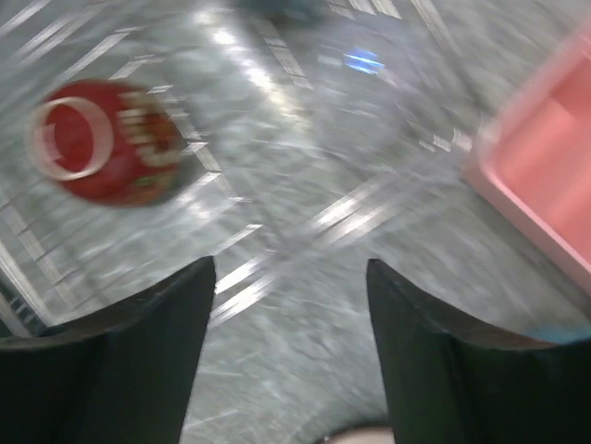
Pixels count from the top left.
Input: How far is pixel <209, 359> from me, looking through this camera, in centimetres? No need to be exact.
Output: 38 centimetres
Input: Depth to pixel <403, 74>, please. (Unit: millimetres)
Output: 339 millimetres
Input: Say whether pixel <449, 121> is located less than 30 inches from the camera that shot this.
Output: Yep
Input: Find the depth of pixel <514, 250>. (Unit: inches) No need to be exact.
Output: 14 inches
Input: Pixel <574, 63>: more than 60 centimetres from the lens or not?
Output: Nope
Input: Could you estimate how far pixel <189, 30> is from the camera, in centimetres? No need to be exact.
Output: 35 centimetres
